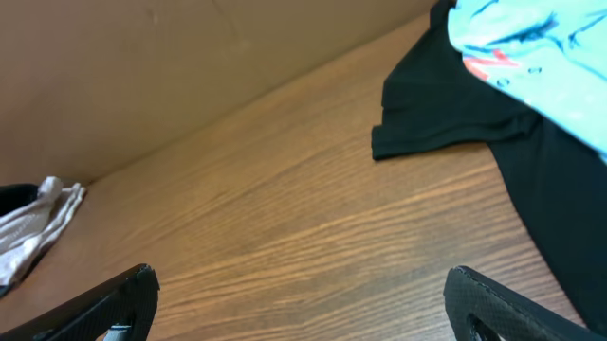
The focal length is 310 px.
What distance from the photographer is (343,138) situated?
39.7 centimetres

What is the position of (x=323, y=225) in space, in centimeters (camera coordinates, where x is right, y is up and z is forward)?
(2.4, -5.8, 31.2)

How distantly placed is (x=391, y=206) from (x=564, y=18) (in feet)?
0.901

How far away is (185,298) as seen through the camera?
0.334 meters

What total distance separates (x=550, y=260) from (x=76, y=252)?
65.9cm

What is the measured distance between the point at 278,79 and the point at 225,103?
12.2 centimetres

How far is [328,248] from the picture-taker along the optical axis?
0.290 m

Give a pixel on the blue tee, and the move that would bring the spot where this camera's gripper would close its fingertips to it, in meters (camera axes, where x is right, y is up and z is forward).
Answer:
(541, 38), offset (0.255, 0.174, 0.228)

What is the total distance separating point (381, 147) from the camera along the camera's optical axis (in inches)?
13.34

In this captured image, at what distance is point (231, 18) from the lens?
51.6 cm

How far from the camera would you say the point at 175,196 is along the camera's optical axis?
19.93 inches

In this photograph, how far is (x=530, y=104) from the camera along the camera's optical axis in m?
0.270

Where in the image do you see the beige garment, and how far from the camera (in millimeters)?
(34,223), 620 millimeters

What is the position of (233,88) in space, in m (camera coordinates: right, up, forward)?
(-0.132, 0.160, 0.609)

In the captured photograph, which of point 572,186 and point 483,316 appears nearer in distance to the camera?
point 483,316

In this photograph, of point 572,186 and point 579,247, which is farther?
point 572,186

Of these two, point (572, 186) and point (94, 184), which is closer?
point (572, 186)

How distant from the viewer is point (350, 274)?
0.262 m

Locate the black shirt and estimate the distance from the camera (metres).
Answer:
(446, 104), 0.332 metres

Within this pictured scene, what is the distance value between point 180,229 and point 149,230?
0.248ft
